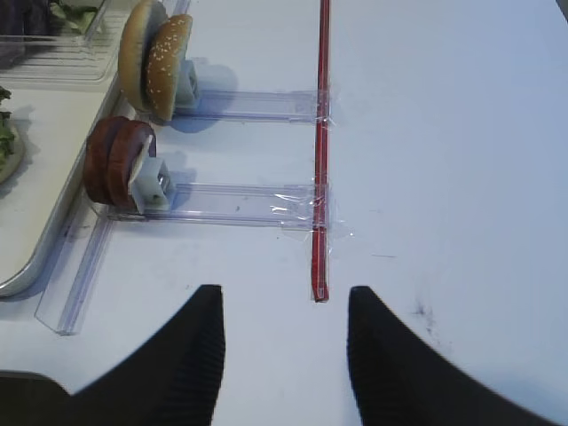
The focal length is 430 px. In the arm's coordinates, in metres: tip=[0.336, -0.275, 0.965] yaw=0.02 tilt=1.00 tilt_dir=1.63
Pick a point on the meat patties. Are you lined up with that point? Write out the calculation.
Meat patties: at (121, 166)
Spot straight below the gripper: (299, 422)
Error right in the image ≈ -0.116 m
Error up in the image ≈ 0.147 m
Image right, in the arm's axes = (cos(yaw), sin(yaw)) = (cos(0.02), sin(0.02)) = (1.000, 0.020)
Image up, in the arm's axes = (-sin(yaw), cos(yaw)) = (-0.020, 1.000)
Move = error right × image right + error up × image up = -0.116 × (1.000, 0.020) + 0.147 × (-0.020, 1.000) = (-0.119, 0.145) m
Target = tip + move = (0.336, -0.275) + (-0.119, 0.145) = (0.217, -0.130) m
Length of the move = √((-0.119)² + 0.145²) = 0.188 m
Lined up (within 0.02 m)? 0.188 ≥ 0.02, so no
